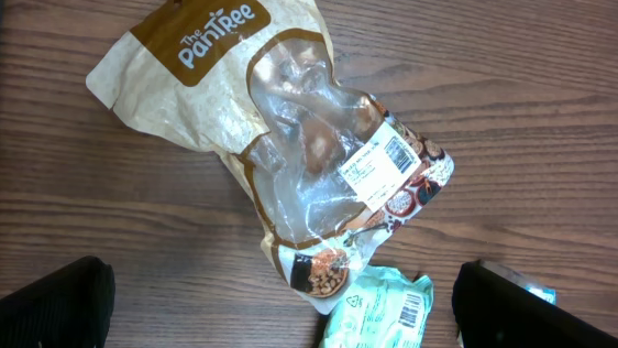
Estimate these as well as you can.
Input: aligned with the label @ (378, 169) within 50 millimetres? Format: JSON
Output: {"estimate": false}
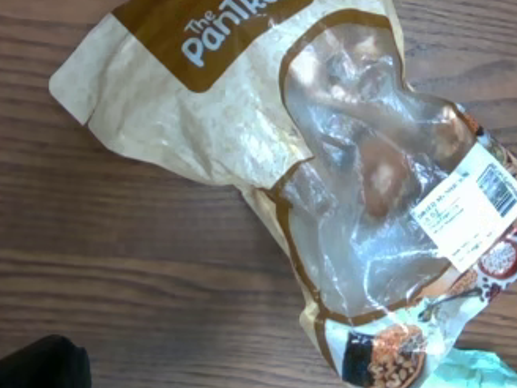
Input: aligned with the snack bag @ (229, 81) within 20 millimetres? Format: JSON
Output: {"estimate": false}
